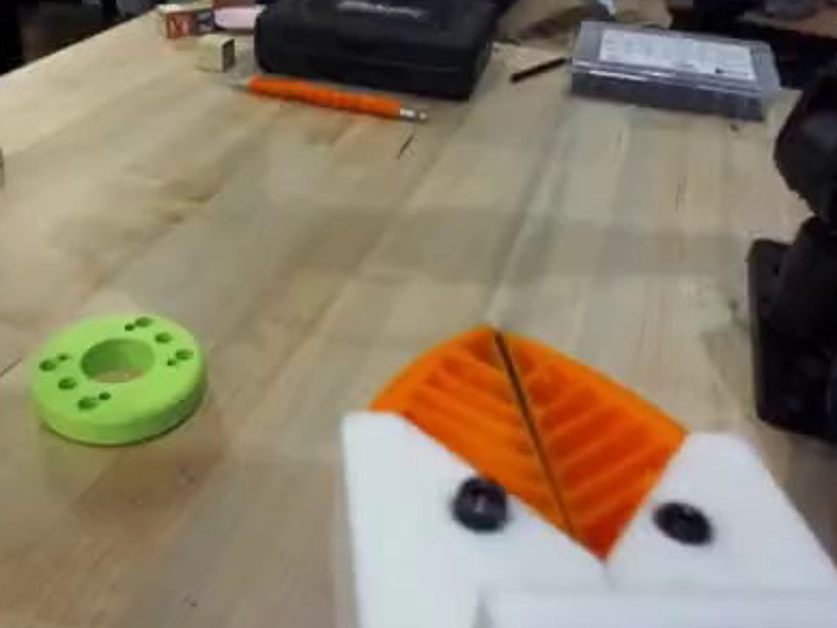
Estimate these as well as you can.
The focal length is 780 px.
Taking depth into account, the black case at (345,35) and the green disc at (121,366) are 48.0 cm apart.
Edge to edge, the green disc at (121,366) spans 8.6 cm.
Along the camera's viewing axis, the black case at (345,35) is 77.2 cm out.
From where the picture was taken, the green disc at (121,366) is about 42.6 cm away.
